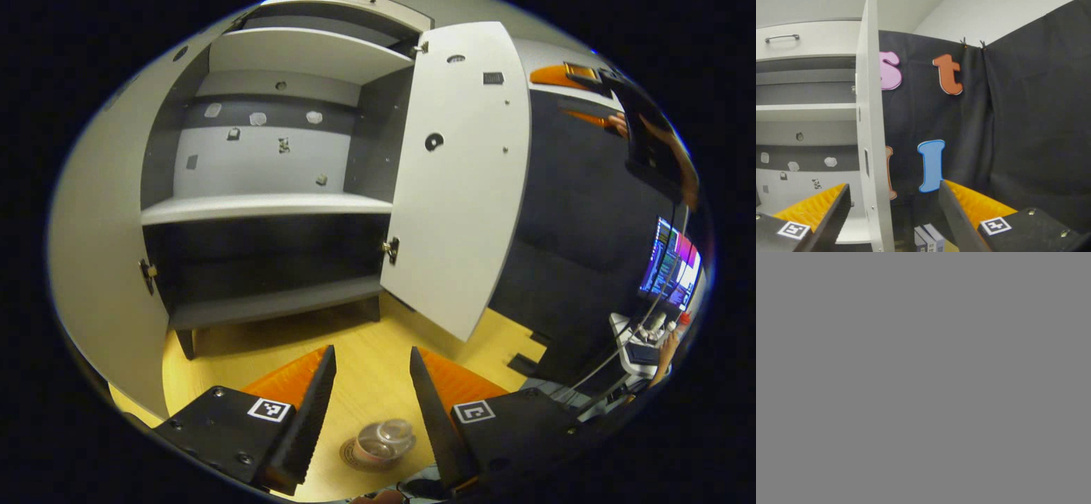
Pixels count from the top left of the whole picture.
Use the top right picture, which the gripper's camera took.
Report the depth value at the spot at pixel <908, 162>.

Estimated at 0.761 metres.

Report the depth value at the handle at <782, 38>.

Estimated at 0.330 metres.

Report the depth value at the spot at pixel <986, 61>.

Estimated at 0.973 metres.

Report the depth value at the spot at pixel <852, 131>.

Estimated at 0.663 metres.

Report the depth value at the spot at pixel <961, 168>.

Estimated at 0.831 metres.

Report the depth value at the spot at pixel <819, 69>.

Estimated at 0.455 metres.

